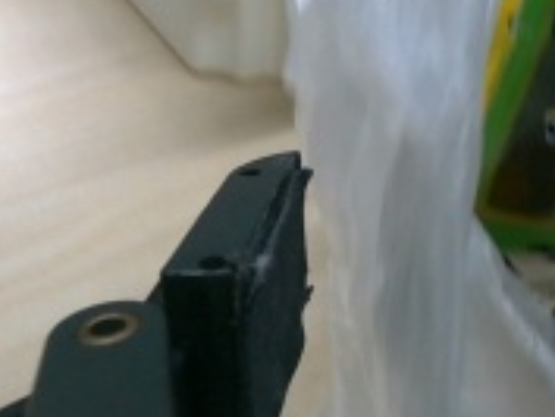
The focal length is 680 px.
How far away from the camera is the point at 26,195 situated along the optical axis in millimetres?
260

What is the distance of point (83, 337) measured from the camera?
7.2 cm

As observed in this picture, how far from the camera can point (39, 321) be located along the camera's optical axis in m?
0.226

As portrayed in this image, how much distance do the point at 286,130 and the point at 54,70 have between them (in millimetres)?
102

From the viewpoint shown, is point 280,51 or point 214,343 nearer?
point 214,343

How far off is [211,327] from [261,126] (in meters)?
0.223

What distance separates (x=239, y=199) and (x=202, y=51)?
218 millimetres

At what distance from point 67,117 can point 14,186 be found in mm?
40

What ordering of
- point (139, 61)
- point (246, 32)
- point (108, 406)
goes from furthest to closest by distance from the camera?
point (139, 61)
point (246, 32)
point (108, 406)

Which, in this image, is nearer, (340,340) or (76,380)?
(76,380)

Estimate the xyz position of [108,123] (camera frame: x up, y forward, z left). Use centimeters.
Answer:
(3.5, 28.9, 6.6)

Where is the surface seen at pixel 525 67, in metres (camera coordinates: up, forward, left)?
(0.041, 0.187, -0.072)

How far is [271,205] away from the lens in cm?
8.8

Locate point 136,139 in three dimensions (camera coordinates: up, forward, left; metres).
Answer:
(0.028, 0.283, 0.054)

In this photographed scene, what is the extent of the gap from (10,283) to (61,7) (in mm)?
160

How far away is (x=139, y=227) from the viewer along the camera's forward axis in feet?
0.829

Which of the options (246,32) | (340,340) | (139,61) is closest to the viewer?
(340,340)

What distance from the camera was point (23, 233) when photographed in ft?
0.814

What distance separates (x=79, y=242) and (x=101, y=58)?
106 millimetres

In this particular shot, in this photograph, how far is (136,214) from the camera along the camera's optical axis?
10.09 inches

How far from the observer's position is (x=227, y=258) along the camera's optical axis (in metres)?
0.076

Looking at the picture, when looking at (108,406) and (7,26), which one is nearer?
(108,406)

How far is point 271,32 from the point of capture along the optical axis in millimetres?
283
